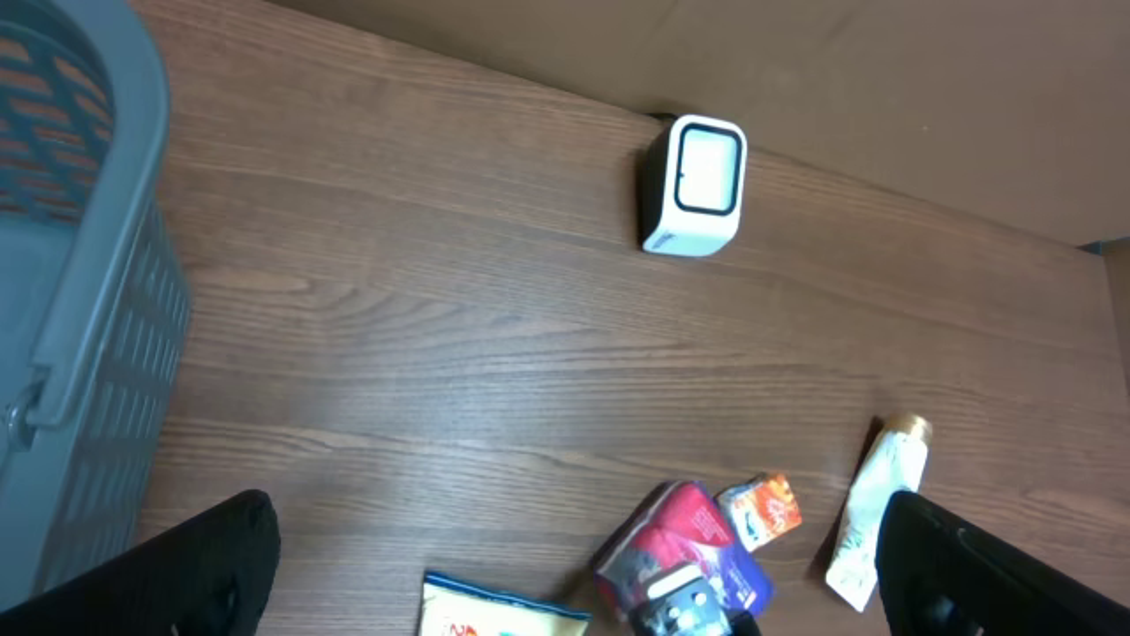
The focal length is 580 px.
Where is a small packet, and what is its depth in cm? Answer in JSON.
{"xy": [760, 506], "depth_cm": 57.0}
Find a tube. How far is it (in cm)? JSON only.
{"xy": [892, 469], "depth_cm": 62.7}
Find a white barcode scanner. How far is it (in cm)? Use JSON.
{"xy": [693, 175], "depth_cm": 55.5}
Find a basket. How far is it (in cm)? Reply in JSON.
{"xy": [92, 276], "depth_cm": 20.1}
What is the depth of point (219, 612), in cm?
8.3
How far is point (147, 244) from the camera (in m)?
0.292
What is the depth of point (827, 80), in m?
0.580
